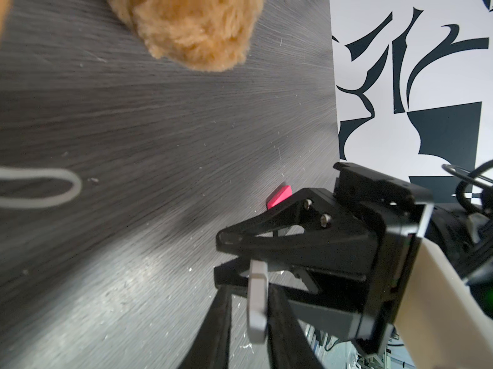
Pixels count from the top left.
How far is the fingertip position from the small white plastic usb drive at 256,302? Measured from the fingertips, the small white plastic usb drive at 256,302 is 0.6in away.
